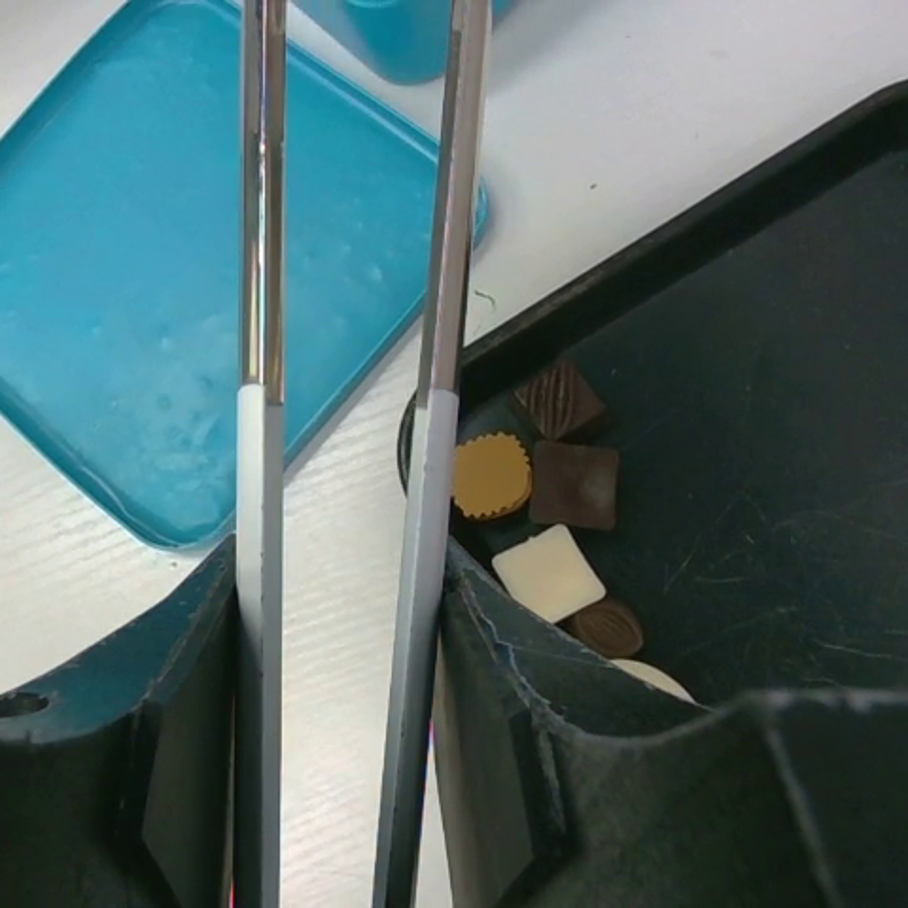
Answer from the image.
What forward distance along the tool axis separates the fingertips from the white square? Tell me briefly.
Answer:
5.8 cm more.
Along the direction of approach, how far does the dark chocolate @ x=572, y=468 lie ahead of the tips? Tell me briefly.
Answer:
Still 8.5 cm.
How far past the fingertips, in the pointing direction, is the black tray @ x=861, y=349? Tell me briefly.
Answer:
12.2 cm from the fingertips.
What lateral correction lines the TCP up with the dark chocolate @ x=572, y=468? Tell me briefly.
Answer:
Close to 7.5 cm right.
